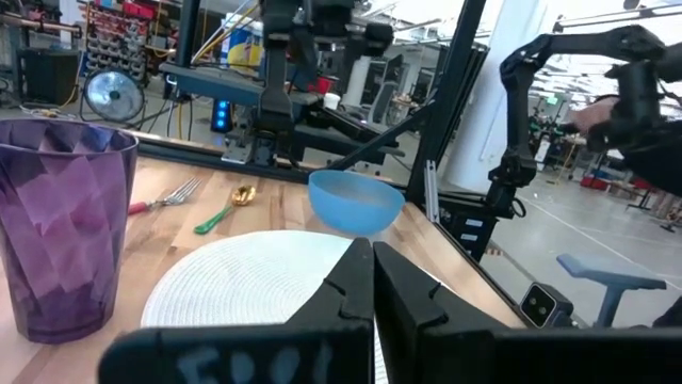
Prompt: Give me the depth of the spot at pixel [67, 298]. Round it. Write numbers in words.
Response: Twenty-two centimetres.

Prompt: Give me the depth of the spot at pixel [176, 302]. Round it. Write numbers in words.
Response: Twenty-eight centimetres.

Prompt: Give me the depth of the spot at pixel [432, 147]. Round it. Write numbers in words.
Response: Seventy centimetres.

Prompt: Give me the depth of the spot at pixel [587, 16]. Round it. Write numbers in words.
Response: Three hundred sixty-four centimetres.

